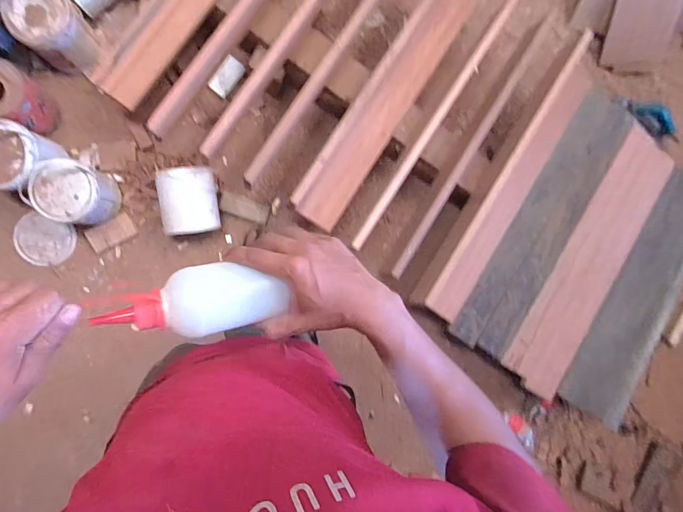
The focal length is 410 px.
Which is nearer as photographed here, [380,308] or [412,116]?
[380,308]

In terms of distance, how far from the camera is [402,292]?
146.2 cm

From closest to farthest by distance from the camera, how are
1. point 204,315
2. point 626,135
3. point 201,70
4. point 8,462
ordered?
point 204,315, point 201,70, point 8,462, point 626,135

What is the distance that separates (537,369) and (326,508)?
1.547m

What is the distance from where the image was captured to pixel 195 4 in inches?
50.29

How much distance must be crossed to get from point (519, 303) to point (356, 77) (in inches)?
38.02

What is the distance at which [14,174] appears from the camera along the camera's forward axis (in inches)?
44.84

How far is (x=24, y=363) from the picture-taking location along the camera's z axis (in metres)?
0.286

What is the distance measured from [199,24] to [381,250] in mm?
1000

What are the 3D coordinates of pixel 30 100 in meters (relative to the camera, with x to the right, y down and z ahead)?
(-0.917, -0.458, 1.161)

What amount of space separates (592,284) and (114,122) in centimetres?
181.8

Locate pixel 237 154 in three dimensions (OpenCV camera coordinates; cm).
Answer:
(-38.7, -37.9, 150.8)

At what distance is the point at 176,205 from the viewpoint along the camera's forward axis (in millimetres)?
1267

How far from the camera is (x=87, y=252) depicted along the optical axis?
4.539 feet

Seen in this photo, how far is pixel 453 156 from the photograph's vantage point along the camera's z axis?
1.458 meters

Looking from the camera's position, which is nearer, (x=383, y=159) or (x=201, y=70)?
(x=201, y=70)

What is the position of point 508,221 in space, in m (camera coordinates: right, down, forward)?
(0.588, -0.124, 1.499)

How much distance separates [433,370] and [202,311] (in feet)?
0.760

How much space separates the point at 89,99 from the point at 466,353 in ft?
5.570

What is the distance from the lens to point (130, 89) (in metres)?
1.200

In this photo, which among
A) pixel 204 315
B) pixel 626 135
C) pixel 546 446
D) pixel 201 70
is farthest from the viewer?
pixel 546 446

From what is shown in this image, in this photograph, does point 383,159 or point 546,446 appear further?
point 546,446

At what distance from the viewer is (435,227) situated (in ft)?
4.537
